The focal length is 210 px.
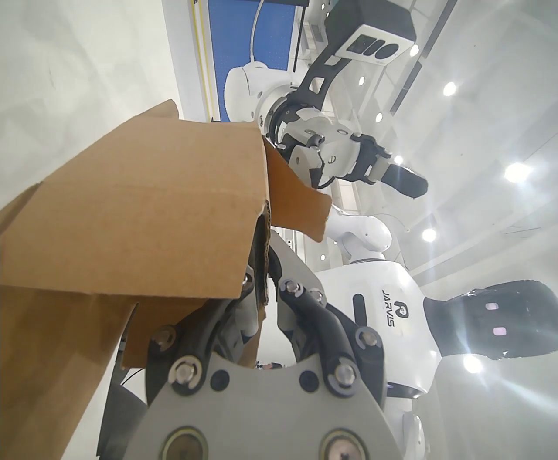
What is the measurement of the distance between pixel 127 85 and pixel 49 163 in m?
0.191

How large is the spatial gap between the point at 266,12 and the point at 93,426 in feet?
10.530

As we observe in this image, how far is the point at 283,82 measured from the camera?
239 millimetres

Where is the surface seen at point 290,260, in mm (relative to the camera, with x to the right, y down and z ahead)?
(12, 13, 106)

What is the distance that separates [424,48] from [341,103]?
2.562 meters

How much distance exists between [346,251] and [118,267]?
0.636 meters

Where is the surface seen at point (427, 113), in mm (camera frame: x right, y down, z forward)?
(3245, -2434, 3989)

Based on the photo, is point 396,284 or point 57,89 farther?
point 396,284

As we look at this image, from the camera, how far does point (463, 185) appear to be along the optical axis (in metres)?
3.475

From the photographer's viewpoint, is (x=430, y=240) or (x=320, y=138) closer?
(x=320, y=138)

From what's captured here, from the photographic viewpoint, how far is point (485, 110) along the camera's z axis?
9.942 feet

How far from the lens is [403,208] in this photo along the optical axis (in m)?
4.588

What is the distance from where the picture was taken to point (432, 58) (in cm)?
369.0

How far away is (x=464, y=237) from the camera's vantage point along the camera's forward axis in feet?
11.414

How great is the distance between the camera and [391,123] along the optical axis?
190.58 inches

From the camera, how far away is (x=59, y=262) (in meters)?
0.060

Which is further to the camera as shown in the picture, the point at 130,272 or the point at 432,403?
the point at 432,403

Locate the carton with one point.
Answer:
[130, 217]
